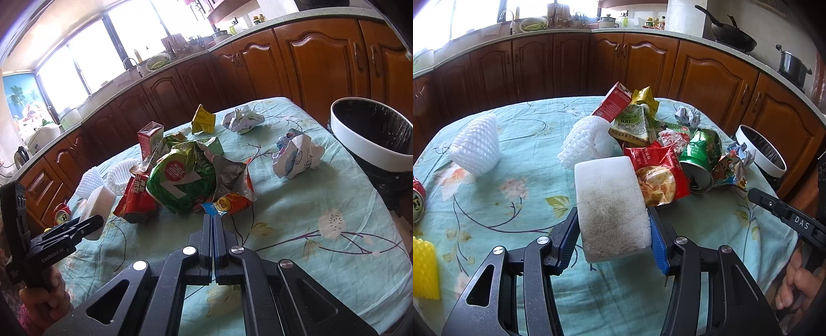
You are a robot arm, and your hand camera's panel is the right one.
Operator: How wide do my fingers need to spread to hold the white foam block at pixel column 610, row 204? Answer in m. A rough figure will do.
Robot: 0.04
Operator: Camera-to-table at pixel column 522, row 181 range? Answer in m. A rough figure will do.
Robot: 0.17
Operator: Given the green cup at pixel column 699, row 157 and the white foam block at pixel column 610, row 204, return the one closer to the camera.
Robot: white foam block
